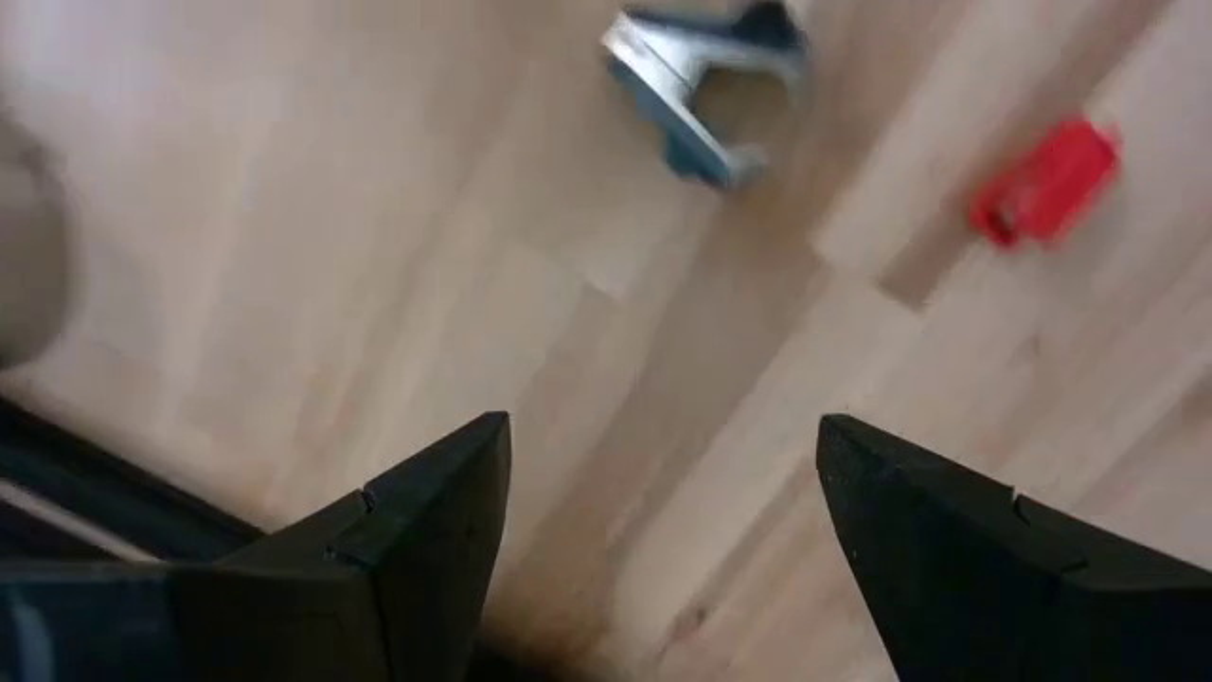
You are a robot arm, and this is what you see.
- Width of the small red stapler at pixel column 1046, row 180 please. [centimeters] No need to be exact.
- 2 cm
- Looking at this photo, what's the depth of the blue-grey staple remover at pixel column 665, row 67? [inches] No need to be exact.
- 7 in
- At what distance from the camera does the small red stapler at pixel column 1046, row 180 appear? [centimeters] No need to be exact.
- 17 cm
